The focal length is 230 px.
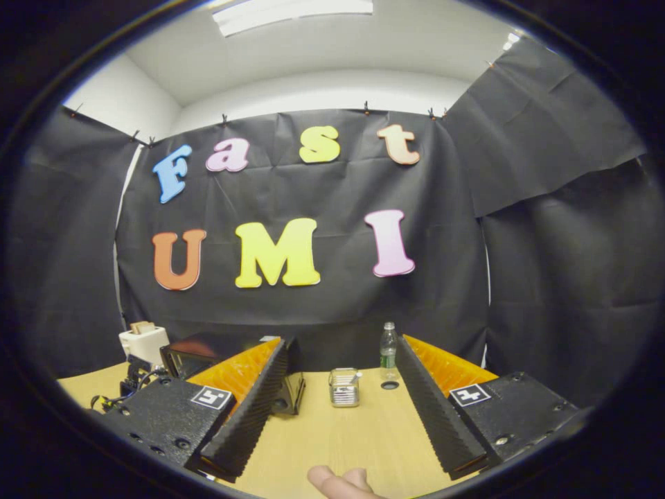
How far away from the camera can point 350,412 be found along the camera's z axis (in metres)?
0.437

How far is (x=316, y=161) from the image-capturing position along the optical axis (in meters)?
0.950

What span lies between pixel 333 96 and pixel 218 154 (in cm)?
80.7

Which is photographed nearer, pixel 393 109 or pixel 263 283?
pixel 263 283

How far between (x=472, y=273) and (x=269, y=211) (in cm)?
91.4

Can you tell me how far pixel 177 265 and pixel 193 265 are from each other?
3.83 inches

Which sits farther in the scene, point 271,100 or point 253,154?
point 271,100

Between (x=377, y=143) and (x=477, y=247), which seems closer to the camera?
(x=477, y=247)

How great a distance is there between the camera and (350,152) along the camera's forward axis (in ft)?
3.144

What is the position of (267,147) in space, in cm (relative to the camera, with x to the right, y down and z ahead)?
(-32.7, -57.7, 96.4)

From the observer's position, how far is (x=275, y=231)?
90.3 centimetres

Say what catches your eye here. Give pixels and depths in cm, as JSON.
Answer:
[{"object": "oven", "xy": [197, 354], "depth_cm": 41.8}, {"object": "metal holder", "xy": [344, 387], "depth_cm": 48.1}]

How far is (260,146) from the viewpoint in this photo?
962 millimetres

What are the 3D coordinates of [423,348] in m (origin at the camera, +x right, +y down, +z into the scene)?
(0.060, 0.075, 0.125)

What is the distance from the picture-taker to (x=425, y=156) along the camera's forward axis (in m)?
0.919

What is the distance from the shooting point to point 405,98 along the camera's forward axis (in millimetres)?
1070

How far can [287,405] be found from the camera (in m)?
0.395

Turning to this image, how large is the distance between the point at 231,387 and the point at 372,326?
80.5cm
